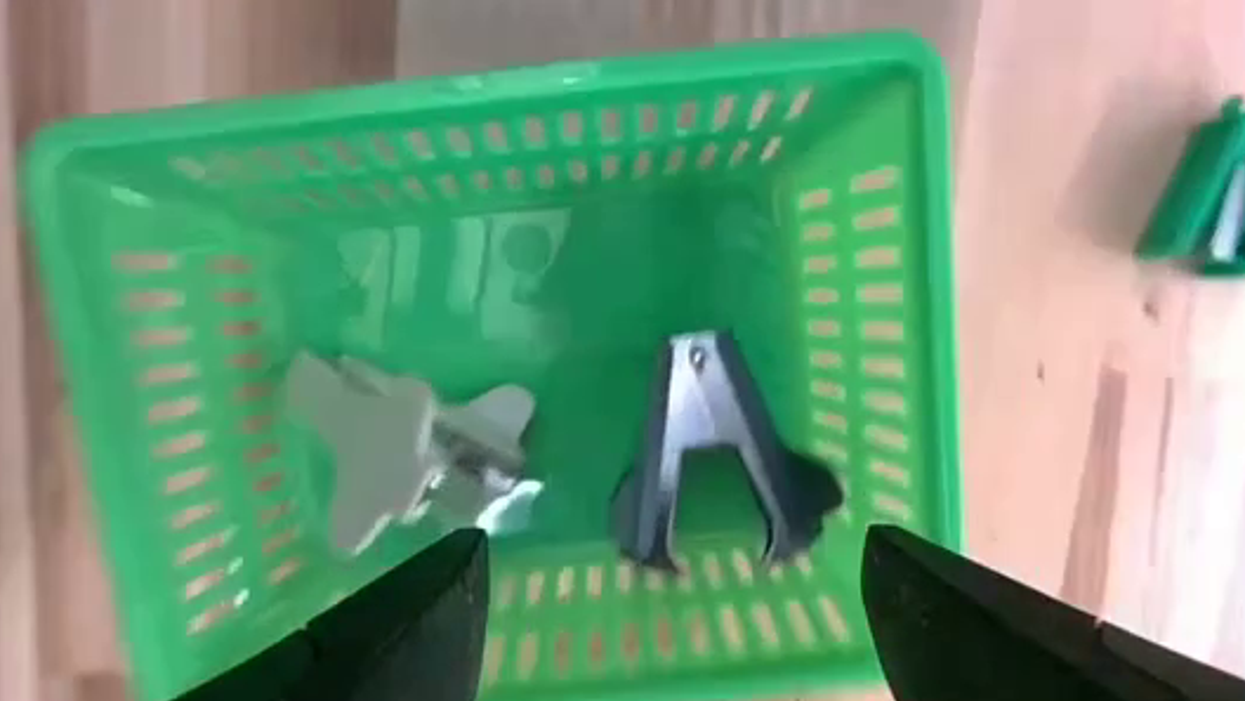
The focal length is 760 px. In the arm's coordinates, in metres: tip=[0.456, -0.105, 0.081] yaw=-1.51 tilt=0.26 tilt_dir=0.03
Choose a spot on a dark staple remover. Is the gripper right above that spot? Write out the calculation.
Dark staple remover: at (696, 411)
Where the gripper would land: (657, 482)
Error right in the picture ≈ 0.009 m
Error up in the picture ≈ 0.015 m
Picture right, in the arm's axes = (cos(yaw), sin(yaw)) = (cos(-1.51), sin(-1.51)) = (0.061, -0.998)
Picture up, in the arm's axes = (-sin(yaw), cos(yaw)) = (0.998, 0.061)
Move = error right × picture right + error up × picture up = 0.009 × (0.061, -0.998) + 0.015 × (0.998, 0.061) = (0.016, -0.008) m
Goal = tip + move = (0.456, -0.105) + (0.016, -0.008) = (0.472, -0.113) m
Distance to move = √(0.016² + (-0.008)²) = 0.018 m
Lined up (within 0.02 m)? 0.018 < 0.02, so yes
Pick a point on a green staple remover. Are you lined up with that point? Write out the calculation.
Green staple remover: at (1239, 190)
Where the gripper would land: (657, 482)
Error right in the picture ≈ 0.131 m
Error up in the picture ≈ 0.066 m
Picture right, in the arm's axes = (cos(yaw), sin(yaw)) = (cos(-1.51), sin(-1.51)) = (0.061, -0.998)
Picture up, in the arm's axes = (-sin(yaw), cos(yaw)) = (0.998, 0.061)
Move = error right × picture right + error up × picture up = 0.131 × (0.061, -0.998) + 0.066 × (0.998, 0.061) = (0.074, -0.127) m
Goal = tip + move = (0.456, -0.105) + (0.074, -0.127) = (0.530, -0.232) m
Distance to move = √(0.074² + (-0.127)²) = 0.147 m
Lined up (within 0.02 m)? 0.147 ≥ 0.02, so no
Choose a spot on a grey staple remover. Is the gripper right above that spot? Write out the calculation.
Grey staple remover: at (402, 449)
Where the gripper would land: (657, 482)
Error right in the picture ≈ -0.050 m
Error up in the picture ≈ 0.010 m
Picture right, in the arm's axes = (cos(yaw), sin(yaw)) = (cos(-1.51), sin(-1.51)) = (0.061, -0.998)
Picture up, in the arm's axes = (-sin(yaw), cos(yaw)) = (0.998, 0.061)
Move = error right × picture right + error up × picture up = -0.050 × (0.061, -0.998) + 0.010 × (0.998, 0.061) = (0.007, 0.051) m
Goal = tip + move = (0.456, -0.105) + (0.007, 0.051) = (0.463, -0.054) m
Distance to move = √(0.007² + 0.051²) = 0.051 m
Lined up (within 0.02 m)? 0.051 ≥ 0.02, so no
